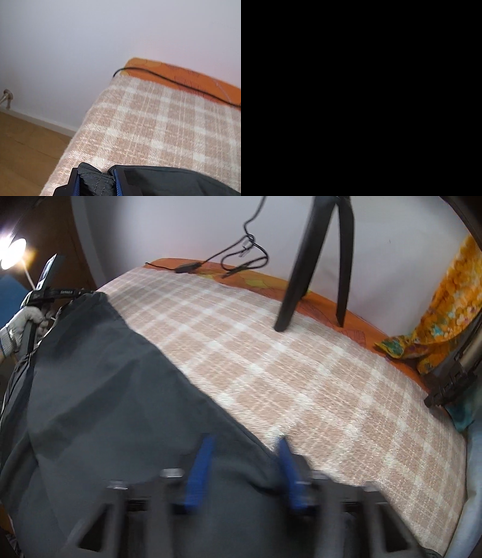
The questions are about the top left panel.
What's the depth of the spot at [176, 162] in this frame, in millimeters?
149 millimeters
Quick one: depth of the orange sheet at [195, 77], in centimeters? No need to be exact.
27 centimeters
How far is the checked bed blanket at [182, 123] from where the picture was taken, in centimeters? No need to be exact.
19 centimeters
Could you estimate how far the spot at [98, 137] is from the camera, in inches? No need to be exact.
7 inches
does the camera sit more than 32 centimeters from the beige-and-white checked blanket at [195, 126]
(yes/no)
no
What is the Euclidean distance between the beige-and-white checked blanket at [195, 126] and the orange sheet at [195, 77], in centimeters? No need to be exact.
12 centimeters
